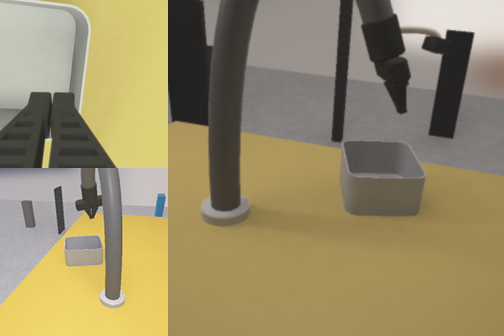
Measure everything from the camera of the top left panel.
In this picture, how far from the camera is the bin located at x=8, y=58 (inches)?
11.4 in
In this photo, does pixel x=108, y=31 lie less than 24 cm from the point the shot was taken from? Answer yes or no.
No
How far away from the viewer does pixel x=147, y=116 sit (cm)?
36.5 cm
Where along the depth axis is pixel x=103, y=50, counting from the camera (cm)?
31.6 cm
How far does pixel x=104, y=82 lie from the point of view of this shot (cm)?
33.2 cm
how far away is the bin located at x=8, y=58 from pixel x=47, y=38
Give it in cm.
6.0 cm
